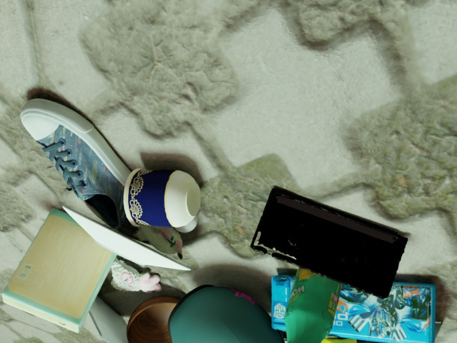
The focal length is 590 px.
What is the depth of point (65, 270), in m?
1.016
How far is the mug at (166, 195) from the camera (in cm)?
86.1
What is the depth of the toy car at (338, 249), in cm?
81.6
